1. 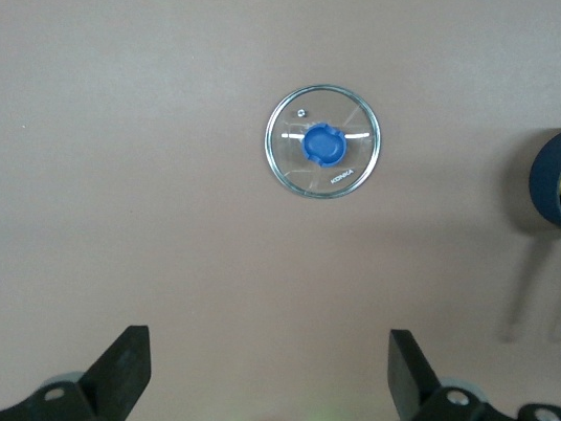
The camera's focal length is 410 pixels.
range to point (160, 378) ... 72 cm
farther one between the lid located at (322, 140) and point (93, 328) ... point (93, 328)
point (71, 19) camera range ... 60 cm
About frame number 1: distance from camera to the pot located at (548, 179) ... 55 cm
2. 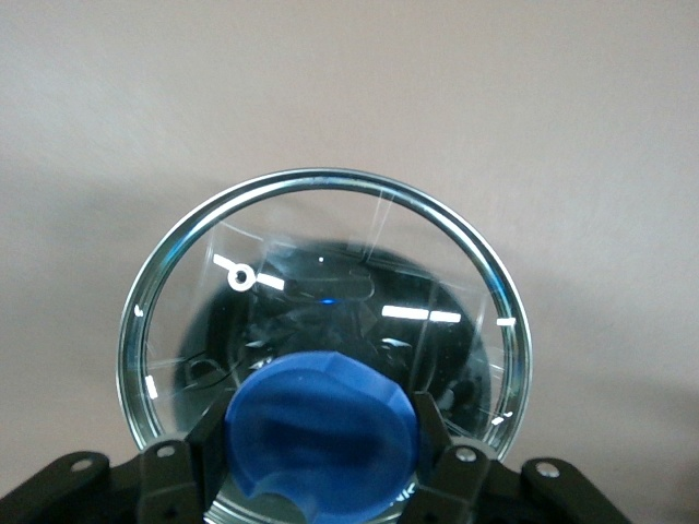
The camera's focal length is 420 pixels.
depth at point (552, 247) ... 30 cm
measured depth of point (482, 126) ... 29 cm
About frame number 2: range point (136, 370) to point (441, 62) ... 26 cm
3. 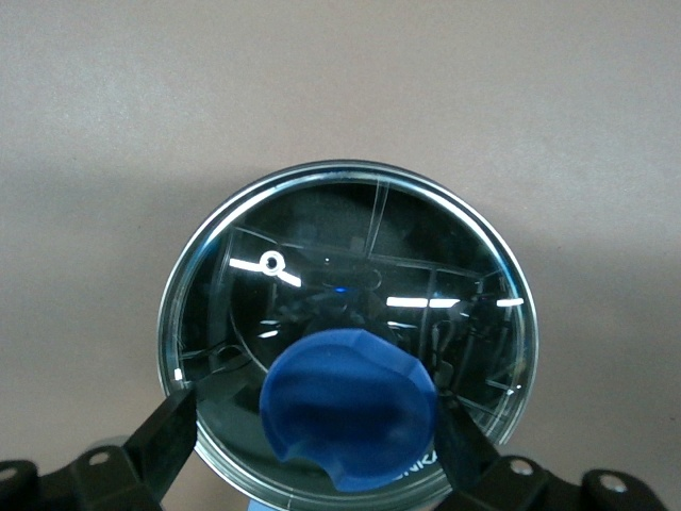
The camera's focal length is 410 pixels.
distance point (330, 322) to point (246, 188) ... 7 cm
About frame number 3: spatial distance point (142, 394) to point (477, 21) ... 32 cm
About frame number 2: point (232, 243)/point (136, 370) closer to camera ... point (136, 370)
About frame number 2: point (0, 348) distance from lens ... 30 cm
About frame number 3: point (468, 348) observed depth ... 20 cm
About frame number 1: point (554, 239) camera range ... 63 cm
